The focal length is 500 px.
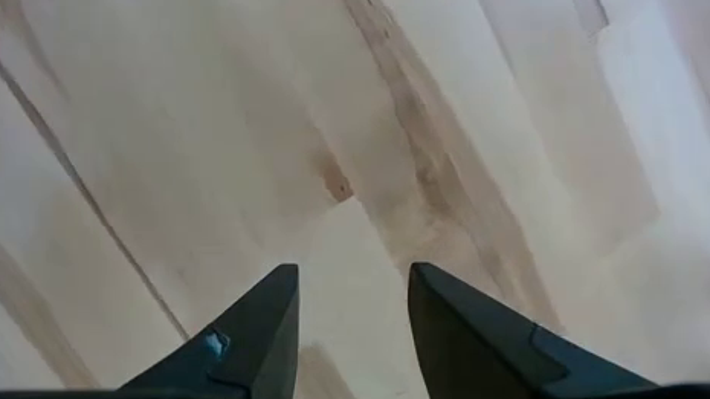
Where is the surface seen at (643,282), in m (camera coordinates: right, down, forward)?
(0.144, 0.041, 0.258)

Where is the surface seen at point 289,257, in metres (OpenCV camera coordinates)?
(-0.027, 0.023, 0.198)

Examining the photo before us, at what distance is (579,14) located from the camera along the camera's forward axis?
0.765 feet

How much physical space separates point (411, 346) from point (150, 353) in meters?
0.108

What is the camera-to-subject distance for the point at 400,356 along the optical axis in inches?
8.54

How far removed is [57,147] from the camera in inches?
6.59

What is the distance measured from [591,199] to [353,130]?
0.123m

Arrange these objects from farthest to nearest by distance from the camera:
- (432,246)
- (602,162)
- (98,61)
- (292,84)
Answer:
(602,162)
(432,246)
(292,84)
(98,61)

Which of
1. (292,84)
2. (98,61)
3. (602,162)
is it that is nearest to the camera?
(98,61)

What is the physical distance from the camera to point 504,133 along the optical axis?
22.5 centimetres

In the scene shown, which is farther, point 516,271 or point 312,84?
point 516,271

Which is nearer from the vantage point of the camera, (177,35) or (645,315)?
(177,35)

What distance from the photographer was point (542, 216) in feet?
0.771

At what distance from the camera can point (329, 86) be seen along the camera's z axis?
19.8 cm

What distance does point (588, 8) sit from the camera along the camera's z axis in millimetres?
234

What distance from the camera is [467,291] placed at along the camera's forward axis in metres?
0.092

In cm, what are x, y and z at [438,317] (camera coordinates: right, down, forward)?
(1.5, 2.1, 8.9)

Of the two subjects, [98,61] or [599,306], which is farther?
[599,306]

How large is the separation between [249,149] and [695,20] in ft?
0.746

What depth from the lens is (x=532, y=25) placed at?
226mm

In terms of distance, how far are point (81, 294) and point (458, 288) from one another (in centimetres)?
14.4

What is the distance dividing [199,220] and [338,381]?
8.9 cm

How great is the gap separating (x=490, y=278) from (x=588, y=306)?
0.058 metres
